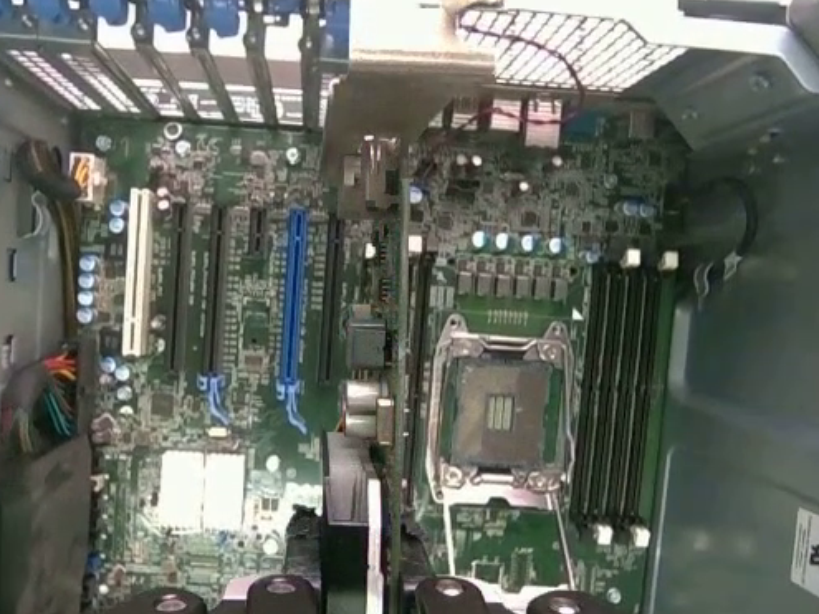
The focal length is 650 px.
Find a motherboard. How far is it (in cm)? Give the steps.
Pixel: (240, 305)
Edge pixels: (101, 359), (663, 362)
Span in pixels = sqrt((663 - 101)^2 + (362 - 359)^2) = 562 px
Actual span: about 30.3 cm
Distance = focal length * actual span / span in pixels = 650 * 30.3 / 562 = 35.0 cm
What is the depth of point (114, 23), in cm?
23.0
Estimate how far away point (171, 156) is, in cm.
34.4
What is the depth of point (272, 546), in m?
0.356
